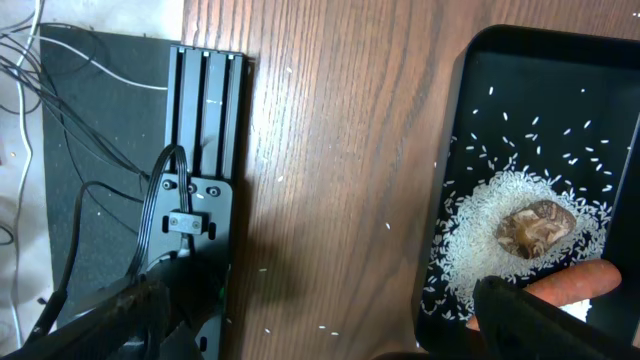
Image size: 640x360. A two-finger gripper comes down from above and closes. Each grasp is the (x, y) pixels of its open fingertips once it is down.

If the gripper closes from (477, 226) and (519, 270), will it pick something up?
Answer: No

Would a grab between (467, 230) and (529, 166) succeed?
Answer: No

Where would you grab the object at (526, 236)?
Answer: [[496, 256], [559, 194]]

